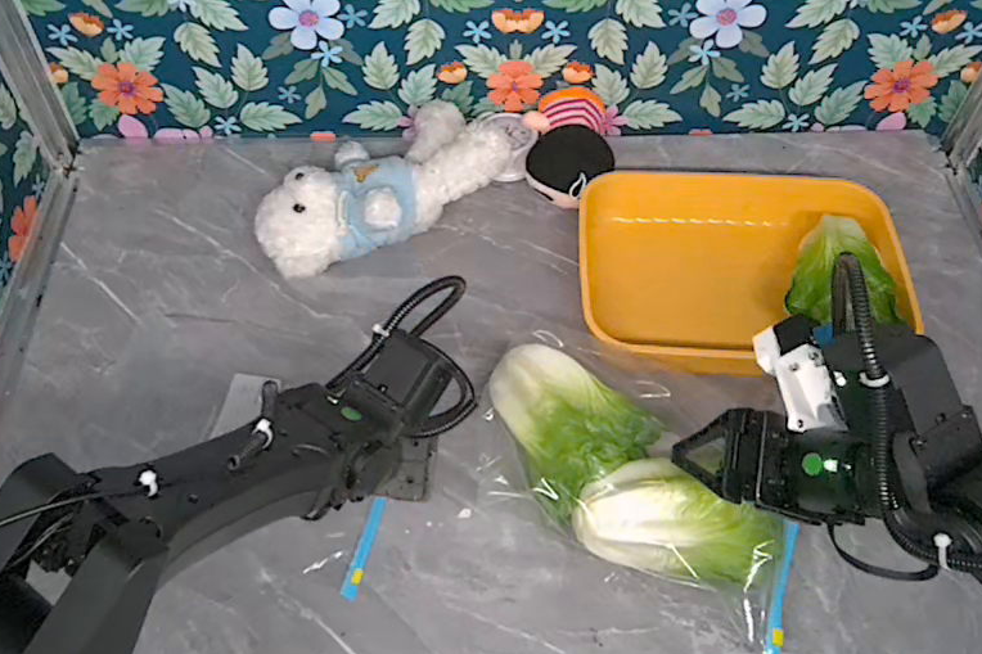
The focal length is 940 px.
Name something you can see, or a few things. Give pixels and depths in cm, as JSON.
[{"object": "white plush bunny blue shirt", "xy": [307, 220], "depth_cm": 104.0}, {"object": "black striped plush toy", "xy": [570, 144], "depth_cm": 113.4}]
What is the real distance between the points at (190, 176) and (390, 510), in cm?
52.7
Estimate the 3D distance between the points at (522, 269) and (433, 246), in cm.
10.7
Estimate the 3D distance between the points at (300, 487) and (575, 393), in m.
0.37
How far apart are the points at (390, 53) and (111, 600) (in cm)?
82.0
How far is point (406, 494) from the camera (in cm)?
81.9
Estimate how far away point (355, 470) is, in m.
0.65
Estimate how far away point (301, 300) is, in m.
1.08
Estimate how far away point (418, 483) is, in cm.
82.1
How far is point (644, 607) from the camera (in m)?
0.86
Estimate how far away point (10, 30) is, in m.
1.09
